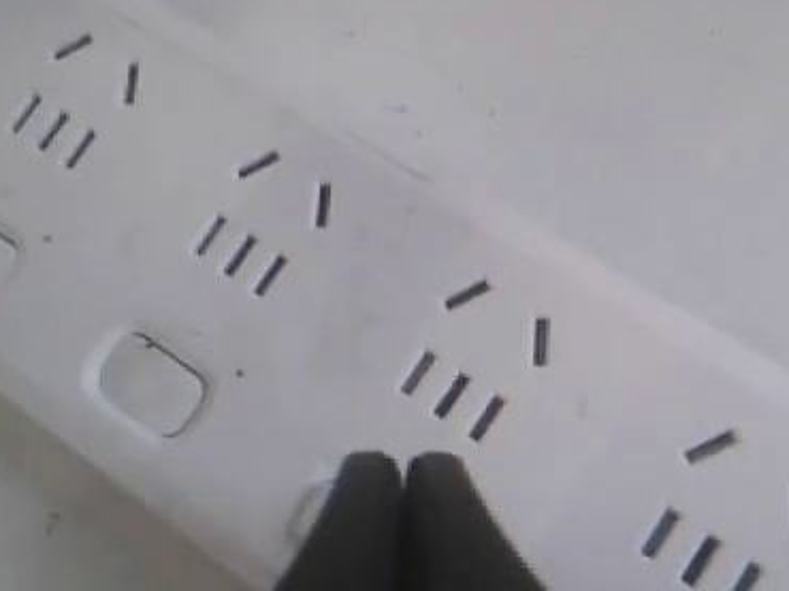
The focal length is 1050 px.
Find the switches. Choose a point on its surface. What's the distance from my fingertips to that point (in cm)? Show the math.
Where the fingertips would meet: pixel (377, 583), depth ≈ 12.0 cm
Switches: pixel (152, 385), depth ≈ 16.5 cm
Ahead = object depth − fingertip depth = 16.5 − 12.0 = 4.5 cm
Right of the fingertips ≈ -3.5 cm
Down from the fingertips ≈ -1.9 cm
Distance = √(ahead² + right² + down²) = √(4.5² + (-3.5)² + (-1.9)²) = 6.0 cm
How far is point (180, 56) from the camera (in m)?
0.18
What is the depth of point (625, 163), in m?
0.19
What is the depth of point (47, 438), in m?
0.20
